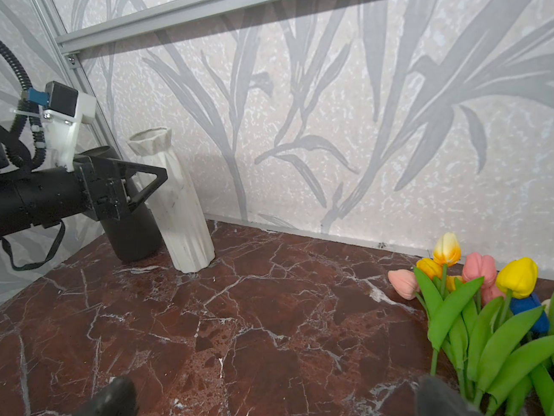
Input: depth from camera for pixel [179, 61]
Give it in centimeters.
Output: 57.6
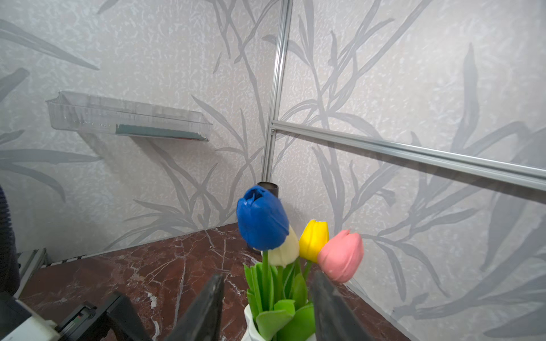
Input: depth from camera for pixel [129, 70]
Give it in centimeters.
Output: 54.1
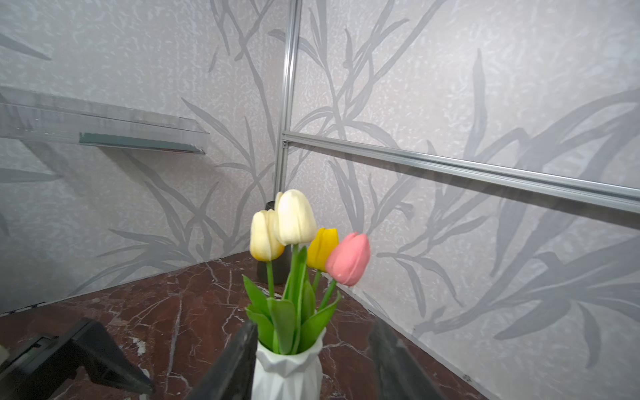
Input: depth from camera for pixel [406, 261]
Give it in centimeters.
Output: 56.8
